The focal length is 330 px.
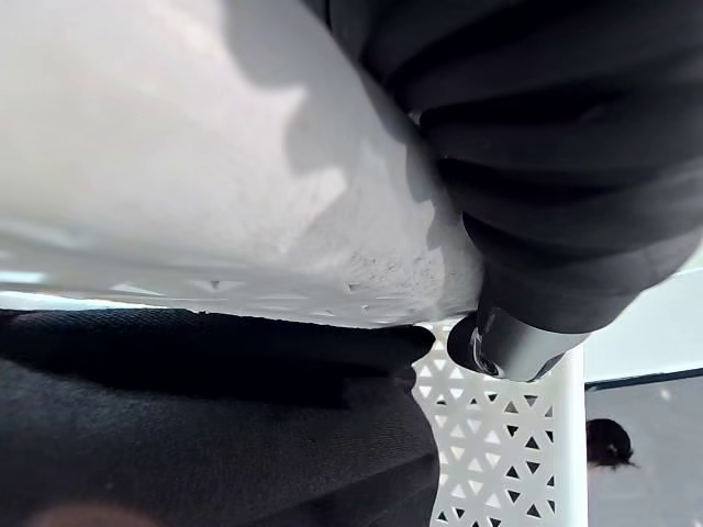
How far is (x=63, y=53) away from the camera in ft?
0.11

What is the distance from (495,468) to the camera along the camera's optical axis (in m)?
0.16

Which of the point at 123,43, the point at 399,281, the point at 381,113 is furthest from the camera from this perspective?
the point at 399,281

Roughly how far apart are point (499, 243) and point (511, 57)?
0.102 ft

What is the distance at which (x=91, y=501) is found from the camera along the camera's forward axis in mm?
67

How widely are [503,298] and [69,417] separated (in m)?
0.10

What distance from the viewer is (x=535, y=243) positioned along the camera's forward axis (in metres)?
0.06

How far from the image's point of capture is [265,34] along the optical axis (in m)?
0.04

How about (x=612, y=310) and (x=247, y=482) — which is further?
(x=247, y=482)

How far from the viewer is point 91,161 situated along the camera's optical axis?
40 mm

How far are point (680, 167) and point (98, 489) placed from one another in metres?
0.11

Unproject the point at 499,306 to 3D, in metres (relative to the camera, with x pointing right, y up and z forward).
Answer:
(0.031, -0.007, 0.075)

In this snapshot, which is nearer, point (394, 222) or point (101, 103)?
point (101, 103)

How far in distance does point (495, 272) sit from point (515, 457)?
0.14 m

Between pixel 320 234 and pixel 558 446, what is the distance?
0.16 metres

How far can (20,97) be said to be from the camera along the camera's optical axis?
3.5cm

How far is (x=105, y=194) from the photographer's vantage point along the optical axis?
43 millimetres

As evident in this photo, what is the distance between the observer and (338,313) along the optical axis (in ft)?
0.29

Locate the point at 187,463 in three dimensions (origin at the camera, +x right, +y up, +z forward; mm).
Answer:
(-42, -45, 79)

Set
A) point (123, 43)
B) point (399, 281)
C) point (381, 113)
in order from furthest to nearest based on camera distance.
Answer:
point (399, 281) > point (381, 113) > point (123, 43)

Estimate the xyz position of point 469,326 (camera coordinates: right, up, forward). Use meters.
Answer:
(0.032, -0.015, 0.098)

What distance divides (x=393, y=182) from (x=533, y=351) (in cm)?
5.3

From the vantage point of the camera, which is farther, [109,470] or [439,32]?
[109,470]
